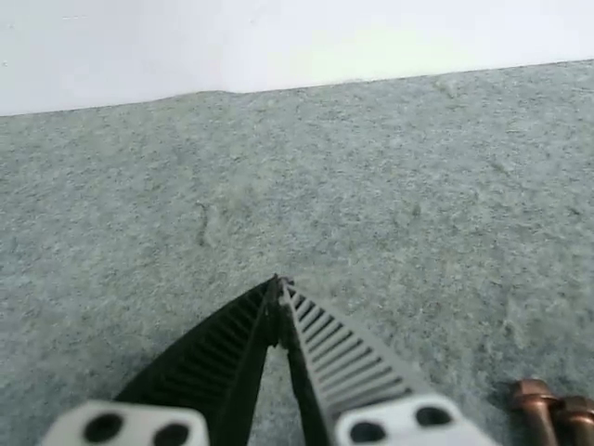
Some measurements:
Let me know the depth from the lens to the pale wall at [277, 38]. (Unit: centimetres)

about 39.7 centimetres

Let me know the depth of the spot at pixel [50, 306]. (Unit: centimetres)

about 25.2 centimetres

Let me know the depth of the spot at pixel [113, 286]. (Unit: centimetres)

about 25.7 centimetres

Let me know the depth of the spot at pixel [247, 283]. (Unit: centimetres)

about 24.7 centimetres

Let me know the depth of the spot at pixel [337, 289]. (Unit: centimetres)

about 23.7 centimetres

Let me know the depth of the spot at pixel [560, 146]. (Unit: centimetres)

about 31.0 centimetres

